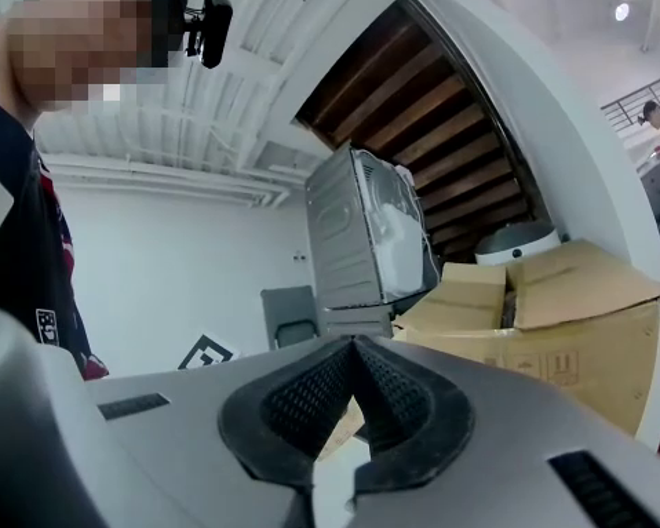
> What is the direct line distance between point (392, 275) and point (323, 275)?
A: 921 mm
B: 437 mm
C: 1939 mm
B
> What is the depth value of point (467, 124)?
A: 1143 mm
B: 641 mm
A
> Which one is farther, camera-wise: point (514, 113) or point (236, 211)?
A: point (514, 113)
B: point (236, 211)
B
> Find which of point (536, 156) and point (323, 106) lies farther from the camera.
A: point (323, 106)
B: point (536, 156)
A
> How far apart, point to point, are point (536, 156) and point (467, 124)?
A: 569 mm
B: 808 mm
A
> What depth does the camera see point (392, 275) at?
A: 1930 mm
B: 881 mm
B
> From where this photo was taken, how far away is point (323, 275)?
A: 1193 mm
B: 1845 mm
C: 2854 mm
A
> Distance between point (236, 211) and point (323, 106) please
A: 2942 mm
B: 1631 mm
B
